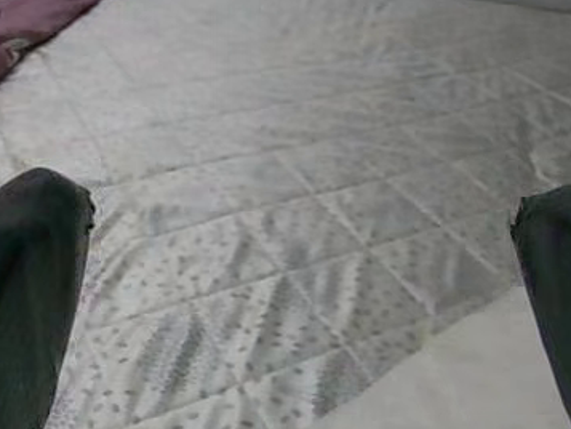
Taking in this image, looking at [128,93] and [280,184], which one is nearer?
[280,184]

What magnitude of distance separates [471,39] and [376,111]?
1.092 ft

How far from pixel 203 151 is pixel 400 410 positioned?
0.47 m

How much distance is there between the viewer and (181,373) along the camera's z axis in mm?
531

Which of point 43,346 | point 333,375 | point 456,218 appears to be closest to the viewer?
point 43,346

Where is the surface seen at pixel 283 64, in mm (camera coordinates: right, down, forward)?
(-2, -226, 970)

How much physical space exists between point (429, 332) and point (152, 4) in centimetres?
78.9

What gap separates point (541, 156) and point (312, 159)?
0.30 meters

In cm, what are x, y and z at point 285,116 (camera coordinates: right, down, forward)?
(0.0, -13.1, 86.0)

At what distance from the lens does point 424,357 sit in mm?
426

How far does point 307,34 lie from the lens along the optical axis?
1066 mm

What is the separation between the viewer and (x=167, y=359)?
0.54m

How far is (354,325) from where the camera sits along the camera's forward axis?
588 mm

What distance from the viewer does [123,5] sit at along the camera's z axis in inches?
43.00

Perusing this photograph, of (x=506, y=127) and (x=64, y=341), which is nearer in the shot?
(x=64, y=341)

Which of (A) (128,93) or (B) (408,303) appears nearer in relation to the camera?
(B) (408,303)

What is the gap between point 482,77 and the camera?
3.281 ft

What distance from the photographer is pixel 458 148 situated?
837mm

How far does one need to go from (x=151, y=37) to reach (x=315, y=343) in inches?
24.78

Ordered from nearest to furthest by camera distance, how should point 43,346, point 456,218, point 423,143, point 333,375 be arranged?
point 43,346, point 333,375, point 456,218, point 423,143

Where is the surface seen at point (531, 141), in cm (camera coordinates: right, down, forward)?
(32.5, -9.7, 86.7)

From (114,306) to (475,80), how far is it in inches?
26.29

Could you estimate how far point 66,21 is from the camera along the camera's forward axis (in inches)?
39.73
